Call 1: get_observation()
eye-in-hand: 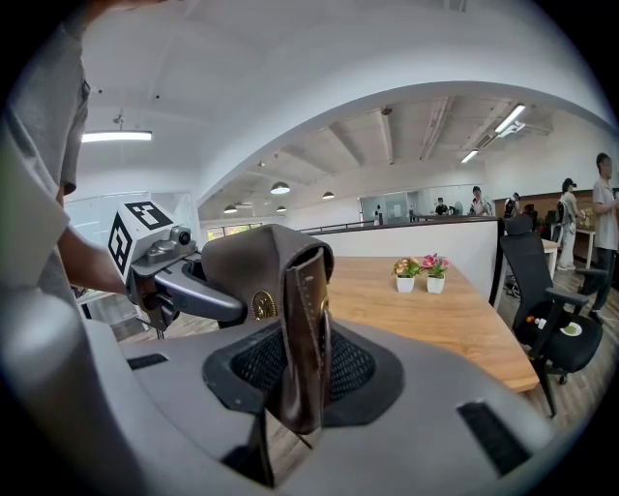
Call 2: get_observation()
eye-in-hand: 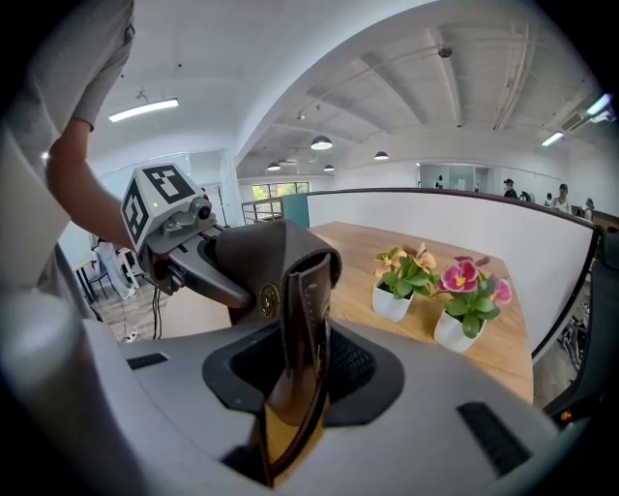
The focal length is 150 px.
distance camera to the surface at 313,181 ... 5.79 m.
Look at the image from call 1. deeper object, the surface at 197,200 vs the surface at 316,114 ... The surface at 197,200.
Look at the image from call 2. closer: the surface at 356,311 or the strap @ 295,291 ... The strap @ 295,291.
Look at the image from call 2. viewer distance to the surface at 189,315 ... 0.28 m.
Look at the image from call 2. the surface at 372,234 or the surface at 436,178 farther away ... The surface at 436,178.
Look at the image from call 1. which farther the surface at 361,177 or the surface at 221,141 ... The surface at 361,177.
